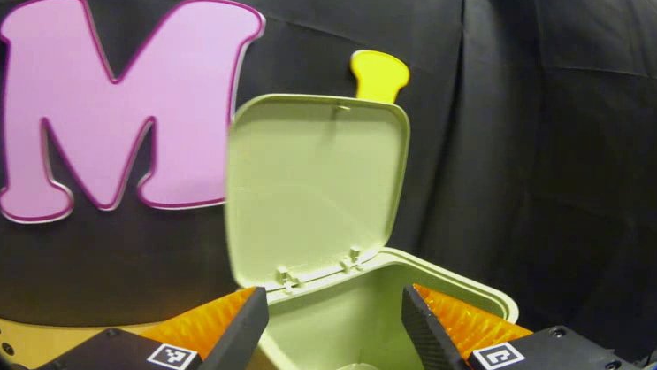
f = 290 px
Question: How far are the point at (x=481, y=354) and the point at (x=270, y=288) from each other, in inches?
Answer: They're about 8.3 inches apart.

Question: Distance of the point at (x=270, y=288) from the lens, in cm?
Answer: I'd estimate 24.5 centimeters.

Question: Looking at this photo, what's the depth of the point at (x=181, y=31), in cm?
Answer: About 26.1 centimeters.

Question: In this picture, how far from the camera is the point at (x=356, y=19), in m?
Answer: The depth is 0.403 meters.

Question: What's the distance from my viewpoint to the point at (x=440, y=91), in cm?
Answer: Close to 61.0 centimeters.

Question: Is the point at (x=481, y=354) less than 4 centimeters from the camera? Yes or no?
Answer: no

